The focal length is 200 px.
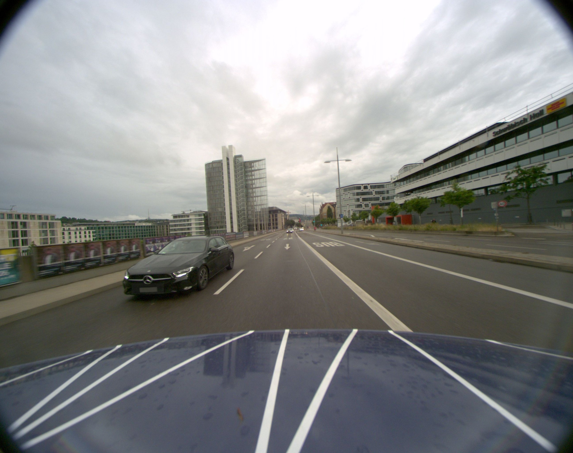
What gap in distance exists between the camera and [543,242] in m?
12.6

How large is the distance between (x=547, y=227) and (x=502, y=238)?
15.3m

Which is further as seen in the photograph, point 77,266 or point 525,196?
point 525,196

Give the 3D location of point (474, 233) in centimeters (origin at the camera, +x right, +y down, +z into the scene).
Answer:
(1961, 48, 2109)

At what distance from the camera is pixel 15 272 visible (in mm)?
4908

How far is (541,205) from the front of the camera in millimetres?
32824

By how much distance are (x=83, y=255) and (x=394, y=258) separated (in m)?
11.4

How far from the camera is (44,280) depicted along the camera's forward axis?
5.48 m

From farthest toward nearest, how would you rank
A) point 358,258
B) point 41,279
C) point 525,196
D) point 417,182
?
point 417,182, point 525,196, point 358,258, point 41,279

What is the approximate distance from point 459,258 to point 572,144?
153ft

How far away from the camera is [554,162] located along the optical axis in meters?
29.8

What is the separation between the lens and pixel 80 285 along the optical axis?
6.27 metres

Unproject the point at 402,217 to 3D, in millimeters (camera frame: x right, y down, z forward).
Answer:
(37895, -3806, 66410)

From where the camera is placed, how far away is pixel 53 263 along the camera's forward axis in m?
5.72

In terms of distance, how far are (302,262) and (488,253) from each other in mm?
7512

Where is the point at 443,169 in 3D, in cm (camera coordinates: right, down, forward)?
(3874, -1465, 5003)

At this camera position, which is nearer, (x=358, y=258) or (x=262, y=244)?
(x=358, y=258)

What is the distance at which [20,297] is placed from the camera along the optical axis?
16.5 feet

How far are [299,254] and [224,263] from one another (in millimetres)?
4566

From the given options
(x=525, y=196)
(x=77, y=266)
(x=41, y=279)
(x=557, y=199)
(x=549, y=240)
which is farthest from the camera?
(x=525, y=196)

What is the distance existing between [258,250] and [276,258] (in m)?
4.53

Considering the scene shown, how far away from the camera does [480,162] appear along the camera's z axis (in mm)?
40314

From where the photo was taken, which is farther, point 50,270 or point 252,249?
point 252,249
